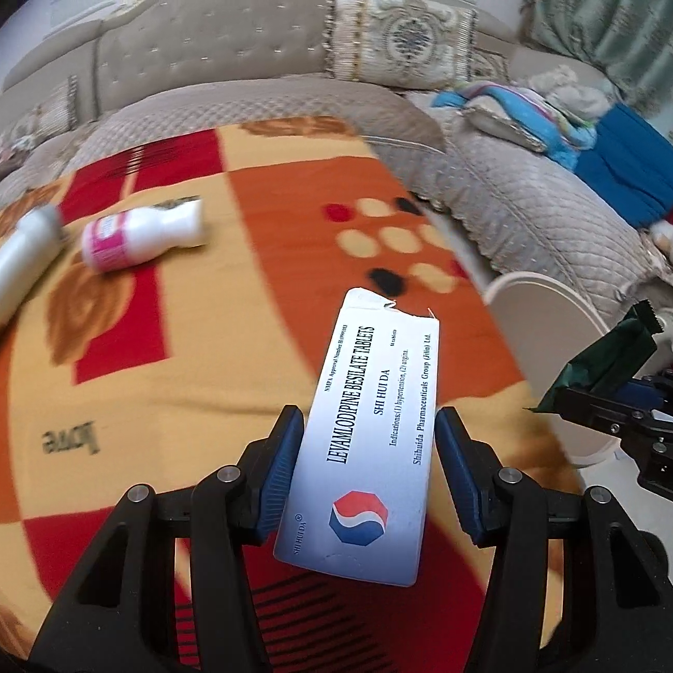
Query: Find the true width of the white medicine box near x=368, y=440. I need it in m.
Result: 0.043 meters
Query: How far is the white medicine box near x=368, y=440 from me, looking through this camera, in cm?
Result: 10.2 centimeters
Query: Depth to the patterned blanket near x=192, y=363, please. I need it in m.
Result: 0.184 meters
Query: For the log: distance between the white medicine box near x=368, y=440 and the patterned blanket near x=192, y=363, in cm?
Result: 14.2 centimeters
